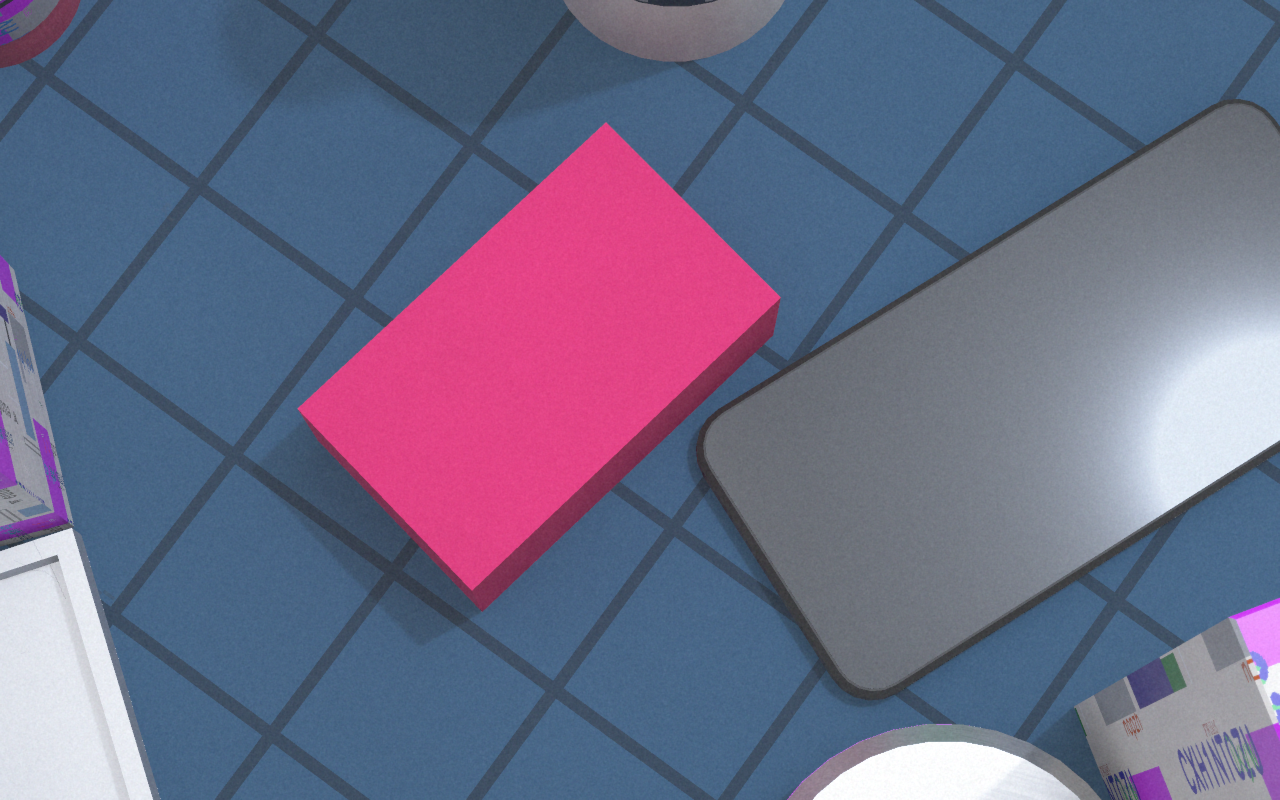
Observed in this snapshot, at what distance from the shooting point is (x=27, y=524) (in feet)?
2.079

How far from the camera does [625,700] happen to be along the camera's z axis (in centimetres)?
64.4

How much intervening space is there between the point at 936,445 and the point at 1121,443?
41mm

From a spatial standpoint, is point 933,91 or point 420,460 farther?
point 933,91

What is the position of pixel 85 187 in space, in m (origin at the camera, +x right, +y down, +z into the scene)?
(-0.128, -0.049, 0.666)

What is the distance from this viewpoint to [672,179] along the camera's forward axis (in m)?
0.666

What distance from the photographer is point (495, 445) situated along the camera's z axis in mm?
615

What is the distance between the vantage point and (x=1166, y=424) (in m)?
0.647

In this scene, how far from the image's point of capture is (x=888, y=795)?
60.5 centimetres

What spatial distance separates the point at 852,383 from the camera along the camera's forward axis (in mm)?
649

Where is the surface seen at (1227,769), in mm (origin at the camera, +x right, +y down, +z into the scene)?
(104, 66, 513)

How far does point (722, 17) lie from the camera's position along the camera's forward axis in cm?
64.6

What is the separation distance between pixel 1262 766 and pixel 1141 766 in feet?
0.346

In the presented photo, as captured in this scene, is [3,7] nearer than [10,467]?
No

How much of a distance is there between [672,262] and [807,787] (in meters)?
0.116

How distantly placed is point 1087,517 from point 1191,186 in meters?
0.080

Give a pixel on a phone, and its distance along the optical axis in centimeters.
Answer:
[1019, 409], 64.7 centimeters

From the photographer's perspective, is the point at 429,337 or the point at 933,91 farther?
the point at 933,91
